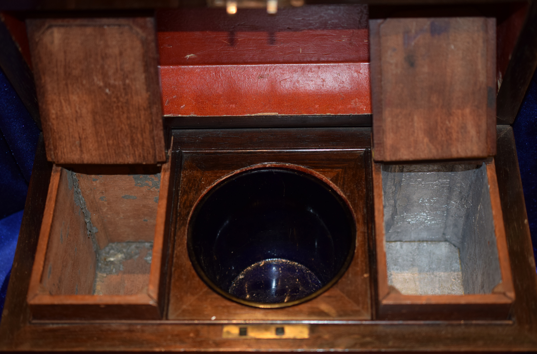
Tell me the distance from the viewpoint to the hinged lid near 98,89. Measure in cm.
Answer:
46.6
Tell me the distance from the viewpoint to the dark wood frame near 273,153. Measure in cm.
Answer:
51.5
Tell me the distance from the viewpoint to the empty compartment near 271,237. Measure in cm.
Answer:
57.7
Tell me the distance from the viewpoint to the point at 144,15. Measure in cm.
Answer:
45.1
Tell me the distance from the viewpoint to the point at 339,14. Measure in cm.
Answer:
48.8
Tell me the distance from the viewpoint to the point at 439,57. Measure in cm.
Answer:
46.2
